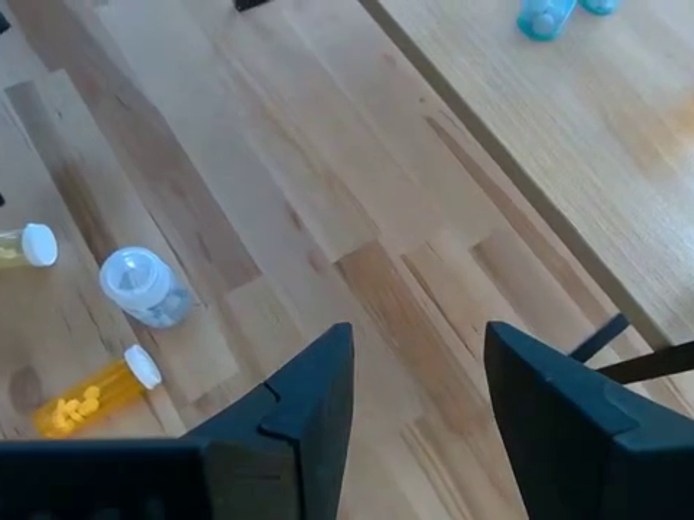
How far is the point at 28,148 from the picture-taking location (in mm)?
351

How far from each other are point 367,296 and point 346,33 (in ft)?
0.797

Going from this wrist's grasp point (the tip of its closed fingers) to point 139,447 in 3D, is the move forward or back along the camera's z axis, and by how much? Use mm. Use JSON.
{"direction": "back", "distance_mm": 72}

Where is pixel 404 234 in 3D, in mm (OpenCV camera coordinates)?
(43, -19, 346)

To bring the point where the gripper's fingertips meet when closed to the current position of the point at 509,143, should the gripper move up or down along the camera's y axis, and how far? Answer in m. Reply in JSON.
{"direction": "up", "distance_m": 0.070}

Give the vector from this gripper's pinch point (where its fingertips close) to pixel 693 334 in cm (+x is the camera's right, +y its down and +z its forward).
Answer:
(11.8, 1.1, 6.5)

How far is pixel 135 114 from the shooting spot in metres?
0.367

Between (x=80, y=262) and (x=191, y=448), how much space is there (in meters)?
0.330

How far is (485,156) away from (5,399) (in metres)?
0.367

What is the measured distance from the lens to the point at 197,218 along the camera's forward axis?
33.9 cm

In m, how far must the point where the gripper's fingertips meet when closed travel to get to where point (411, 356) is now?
0.212

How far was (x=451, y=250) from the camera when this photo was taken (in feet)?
1.127

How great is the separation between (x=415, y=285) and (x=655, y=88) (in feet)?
0.606

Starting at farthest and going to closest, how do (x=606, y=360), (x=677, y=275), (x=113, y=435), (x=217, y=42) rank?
(x=217, y=42) → (x=606, y=360) → (x=113, y=435) → (x=677, y=275)

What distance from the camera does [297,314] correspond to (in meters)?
0.318

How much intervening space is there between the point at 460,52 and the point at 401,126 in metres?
0.162

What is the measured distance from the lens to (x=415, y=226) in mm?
349

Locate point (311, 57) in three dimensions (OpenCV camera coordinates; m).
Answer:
(-0.029, -0.173, 0.401)

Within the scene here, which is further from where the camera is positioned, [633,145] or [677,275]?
[633,145]

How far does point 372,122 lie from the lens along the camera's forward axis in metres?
0.380

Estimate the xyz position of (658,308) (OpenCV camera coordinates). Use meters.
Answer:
(0.124, 0.019, 0.176)

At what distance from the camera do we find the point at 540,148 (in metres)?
0.202

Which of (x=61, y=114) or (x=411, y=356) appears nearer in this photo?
(x=411, y=356)

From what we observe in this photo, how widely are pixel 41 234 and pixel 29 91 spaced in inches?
5.21

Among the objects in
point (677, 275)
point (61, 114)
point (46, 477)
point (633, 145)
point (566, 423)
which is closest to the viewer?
point (46, 477)

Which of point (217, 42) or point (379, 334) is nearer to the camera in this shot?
point (379, 334)

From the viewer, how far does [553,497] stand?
0.071 metres
